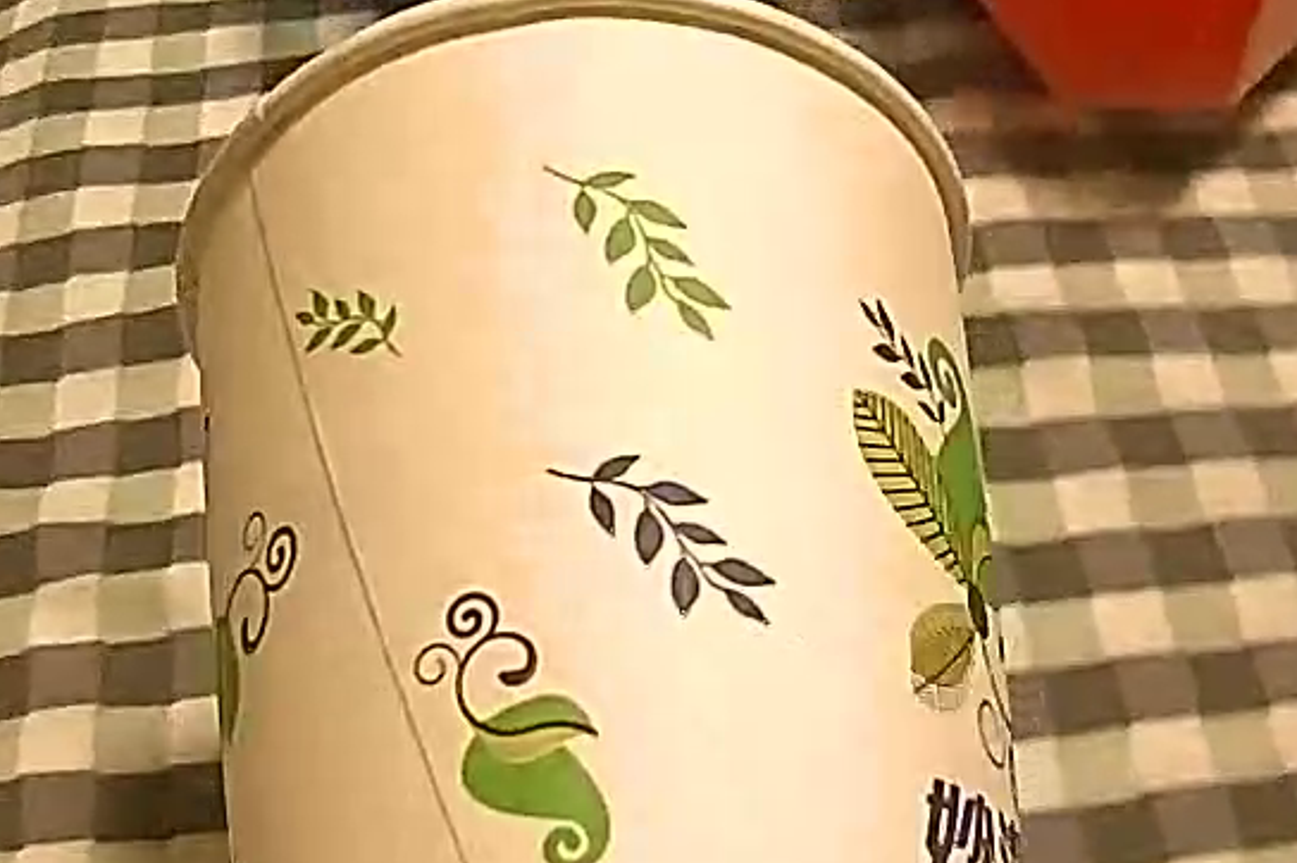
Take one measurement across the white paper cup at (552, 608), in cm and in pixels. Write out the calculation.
Physical size ≈ 5.3 cm
Edges: (220, 638), (987, 571)
Size in the image = sqrt((987 - 220)^2 + (638 - 571)^2) = 770 px
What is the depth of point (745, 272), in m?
0.097
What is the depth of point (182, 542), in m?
0.198
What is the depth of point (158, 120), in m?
0.237
